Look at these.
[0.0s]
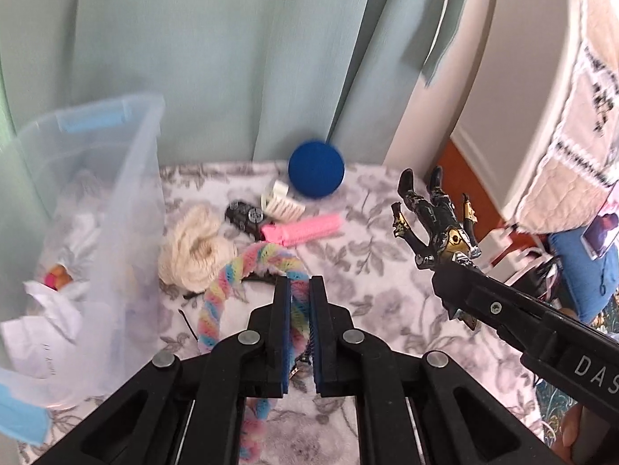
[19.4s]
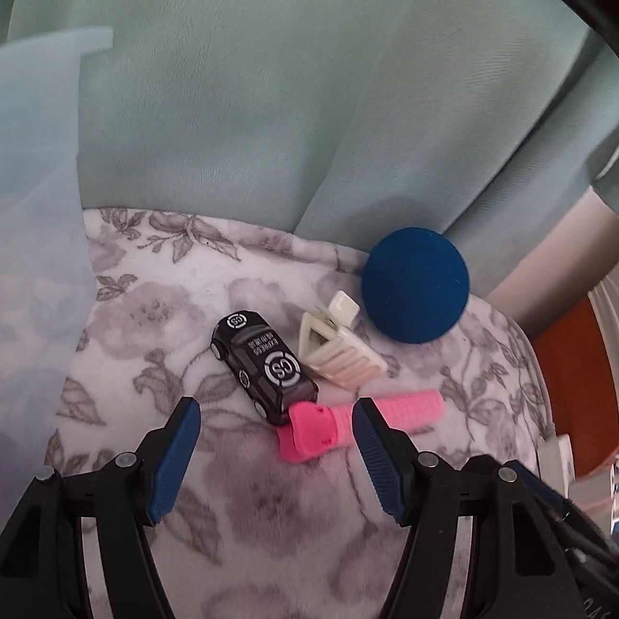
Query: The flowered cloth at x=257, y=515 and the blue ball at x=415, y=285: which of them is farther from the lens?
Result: blue ball
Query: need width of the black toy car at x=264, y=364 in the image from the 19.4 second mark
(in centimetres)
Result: 3.3
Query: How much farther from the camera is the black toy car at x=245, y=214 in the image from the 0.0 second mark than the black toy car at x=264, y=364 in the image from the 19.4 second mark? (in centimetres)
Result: 18.5
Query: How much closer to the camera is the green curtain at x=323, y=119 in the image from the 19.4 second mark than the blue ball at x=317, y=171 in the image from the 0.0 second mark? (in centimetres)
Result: 22.5
